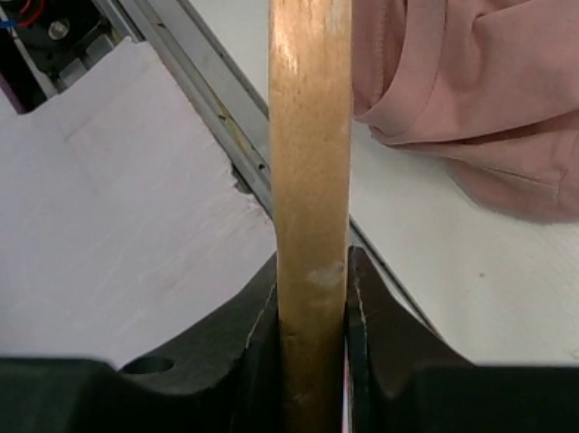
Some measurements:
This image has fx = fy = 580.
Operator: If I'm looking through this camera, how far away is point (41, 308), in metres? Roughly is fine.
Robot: 0.45 metres
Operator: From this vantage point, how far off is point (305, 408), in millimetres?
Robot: 101 millimetres
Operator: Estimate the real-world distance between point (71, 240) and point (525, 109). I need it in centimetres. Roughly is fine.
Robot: 33 centimetres
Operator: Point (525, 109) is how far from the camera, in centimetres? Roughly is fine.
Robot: 30 centimetres
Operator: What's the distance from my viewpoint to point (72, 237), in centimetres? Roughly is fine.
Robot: 45 centimetres
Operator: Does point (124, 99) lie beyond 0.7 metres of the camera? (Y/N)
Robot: N
